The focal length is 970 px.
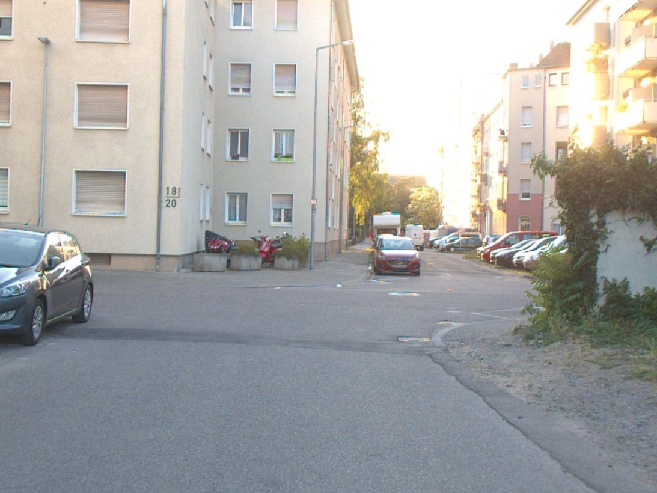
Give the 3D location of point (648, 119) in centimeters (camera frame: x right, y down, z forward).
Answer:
(1471, -555, 4501)

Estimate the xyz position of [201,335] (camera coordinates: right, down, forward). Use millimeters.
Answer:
(-1902, 1260, 14485)

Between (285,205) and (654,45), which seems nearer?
(654,45)

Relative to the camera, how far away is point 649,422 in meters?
8.37

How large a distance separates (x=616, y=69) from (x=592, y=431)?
4530 cm

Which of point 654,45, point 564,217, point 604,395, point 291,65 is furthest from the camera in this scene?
point 291,65

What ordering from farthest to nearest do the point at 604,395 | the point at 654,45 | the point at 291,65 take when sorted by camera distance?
1. the point at 291,65
2. the point at 654,45
3. the point at 604,395

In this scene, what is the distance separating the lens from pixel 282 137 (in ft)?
161

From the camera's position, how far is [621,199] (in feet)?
47.1

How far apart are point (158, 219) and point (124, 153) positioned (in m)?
2.37

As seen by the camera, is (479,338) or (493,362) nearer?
(493,362)

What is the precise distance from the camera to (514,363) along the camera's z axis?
12.3m

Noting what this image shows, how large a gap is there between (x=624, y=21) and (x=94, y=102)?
30.3 m

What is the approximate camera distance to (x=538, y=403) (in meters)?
9.61

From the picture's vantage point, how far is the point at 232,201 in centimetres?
4918

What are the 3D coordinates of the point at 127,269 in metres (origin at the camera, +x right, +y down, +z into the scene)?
(-6.73, 0.71, 32.24)

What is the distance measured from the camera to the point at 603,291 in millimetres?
14527

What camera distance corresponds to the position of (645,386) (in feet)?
32.7

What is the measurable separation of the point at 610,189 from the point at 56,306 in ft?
29.2

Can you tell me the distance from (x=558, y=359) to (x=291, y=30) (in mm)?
39007

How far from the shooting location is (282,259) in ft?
122

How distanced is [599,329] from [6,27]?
101 feet
